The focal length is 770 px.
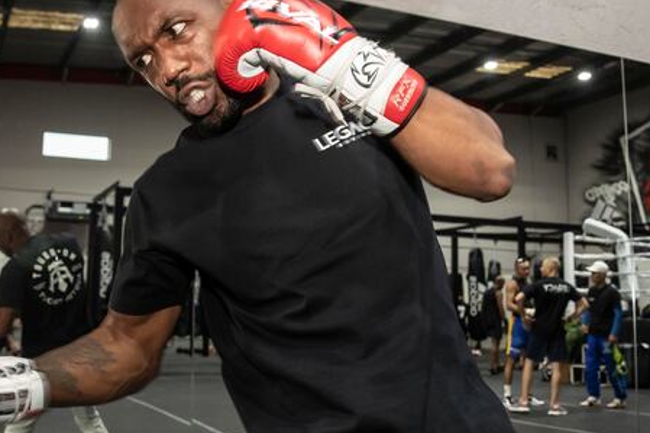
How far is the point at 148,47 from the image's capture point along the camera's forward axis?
4.08 ft

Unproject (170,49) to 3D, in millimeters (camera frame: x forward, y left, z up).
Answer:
(1221, 247, 266)

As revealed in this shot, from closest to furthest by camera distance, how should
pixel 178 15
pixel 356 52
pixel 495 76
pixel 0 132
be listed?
1. pixel 356 52
2. pixel 178 15
3. pixel 0 132
4. pixel 495 76

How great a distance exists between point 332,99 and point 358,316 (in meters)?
0.30

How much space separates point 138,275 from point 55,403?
24 centimetres

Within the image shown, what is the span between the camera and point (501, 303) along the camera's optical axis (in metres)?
3.13

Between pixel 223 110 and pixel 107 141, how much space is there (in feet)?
4.87

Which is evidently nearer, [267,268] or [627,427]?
[267,268]

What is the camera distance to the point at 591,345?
11.7ft

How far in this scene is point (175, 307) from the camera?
1.28 m

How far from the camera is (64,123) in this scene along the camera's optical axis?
2.58 m

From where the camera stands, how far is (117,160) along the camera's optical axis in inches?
99.7

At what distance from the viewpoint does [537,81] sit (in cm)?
342

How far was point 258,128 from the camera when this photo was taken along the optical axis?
1171mm

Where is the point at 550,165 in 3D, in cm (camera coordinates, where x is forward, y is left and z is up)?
(327, -94, 21)

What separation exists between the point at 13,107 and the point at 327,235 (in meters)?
1.79

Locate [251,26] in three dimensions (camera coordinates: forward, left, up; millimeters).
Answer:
(1016, 98, 250)

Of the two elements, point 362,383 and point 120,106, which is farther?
point 120,106

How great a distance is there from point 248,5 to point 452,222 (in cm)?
194

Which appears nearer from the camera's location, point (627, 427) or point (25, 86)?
point (25, 86)

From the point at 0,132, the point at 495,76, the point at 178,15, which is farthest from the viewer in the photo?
the point at 495,76

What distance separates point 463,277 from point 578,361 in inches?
43.1

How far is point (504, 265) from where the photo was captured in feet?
10.4
